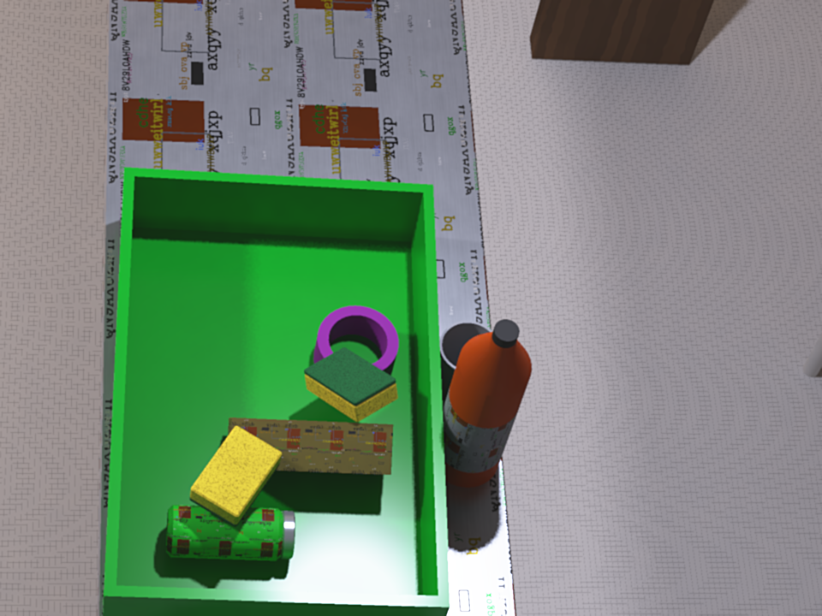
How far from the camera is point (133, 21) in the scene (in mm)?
3205

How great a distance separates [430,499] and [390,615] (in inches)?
6.56

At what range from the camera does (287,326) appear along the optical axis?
2.97 m

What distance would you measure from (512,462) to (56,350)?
2.551ft

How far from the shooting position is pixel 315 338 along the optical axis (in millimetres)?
2968

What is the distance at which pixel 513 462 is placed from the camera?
378.9 cm

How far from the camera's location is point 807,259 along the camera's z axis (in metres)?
4.09

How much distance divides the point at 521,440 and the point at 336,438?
1.05m

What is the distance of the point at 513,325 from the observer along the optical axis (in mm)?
2653

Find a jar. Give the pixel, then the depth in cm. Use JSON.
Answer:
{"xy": [229, 540], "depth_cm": 273.8}

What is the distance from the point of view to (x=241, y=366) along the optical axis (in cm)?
293.1

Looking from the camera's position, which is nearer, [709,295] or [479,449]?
[479,449]

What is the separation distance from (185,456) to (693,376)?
1.32m

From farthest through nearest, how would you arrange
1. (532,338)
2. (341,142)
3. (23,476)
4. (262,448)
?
(532,338)
(23,476)
(341,142)
(262,448)

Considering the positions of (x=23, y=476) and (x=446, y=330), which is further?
(x=23, y=476)

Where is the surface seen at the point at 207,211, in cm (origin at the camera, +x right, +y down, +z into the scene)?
(-26.6, -12.6, 299.4)

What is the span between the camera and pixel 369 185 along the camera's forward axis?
2.96 meters

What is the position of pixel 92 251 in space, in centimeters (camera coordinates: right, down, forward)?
(-54.3, -9.7, 389.5)
